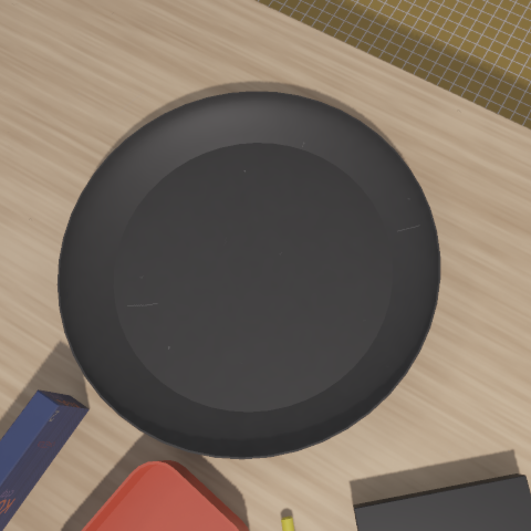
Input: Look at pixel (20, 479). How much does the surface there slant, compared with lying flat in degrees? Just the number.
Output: 90
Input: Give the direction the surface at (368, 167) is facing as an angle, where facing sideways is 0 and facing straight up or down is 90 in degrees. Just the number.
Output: 56
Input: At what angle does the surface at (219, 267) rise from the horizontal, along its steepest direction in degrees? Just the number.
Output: 0
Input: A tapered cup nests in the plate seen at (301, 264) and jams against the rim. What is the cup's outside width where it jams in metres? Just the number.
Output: 0.253
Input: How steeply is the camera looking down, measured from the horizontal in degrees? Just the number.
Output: 72
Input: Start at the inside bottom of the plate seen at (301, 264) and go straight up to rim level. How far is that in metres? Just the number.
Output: 0.024
